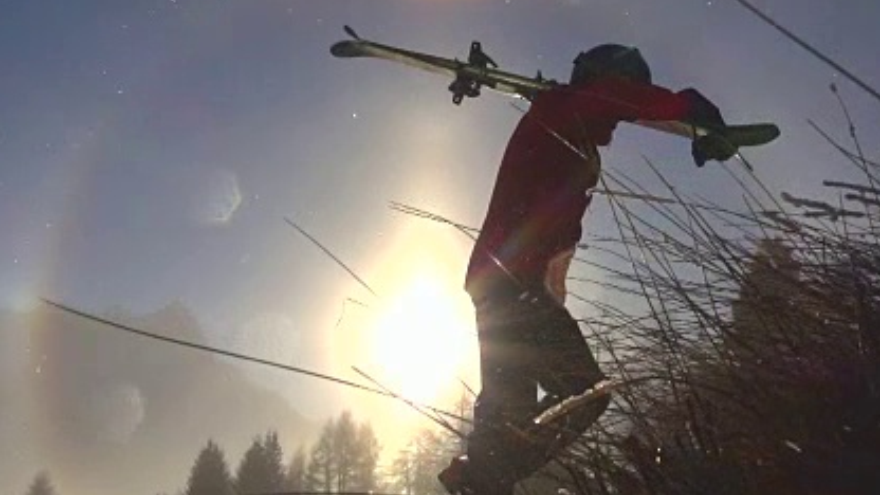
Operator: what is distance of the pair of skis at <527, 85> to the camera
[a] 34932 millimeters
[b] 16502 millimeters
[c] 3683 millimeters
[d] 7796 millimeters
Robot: c
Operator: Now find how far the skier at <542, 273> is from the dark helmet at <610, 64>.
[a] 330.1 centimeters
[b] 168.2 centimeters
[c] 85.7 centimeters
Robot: c
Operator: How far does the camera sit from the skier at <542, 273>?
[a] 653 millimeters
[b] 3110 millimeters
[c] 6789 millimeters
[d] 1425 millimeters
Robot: b
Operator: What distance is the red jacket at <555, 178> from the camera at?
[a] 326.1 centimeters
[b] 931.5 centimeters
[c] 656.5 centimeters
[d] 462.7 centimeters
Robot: a
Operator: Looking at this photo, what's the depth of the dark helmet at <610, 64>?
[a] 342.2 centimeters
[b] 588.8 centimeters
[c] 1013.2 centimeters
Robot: a
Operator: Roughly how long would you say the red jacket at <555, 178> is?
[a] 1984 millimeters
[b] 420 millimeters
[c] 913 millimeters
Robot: c
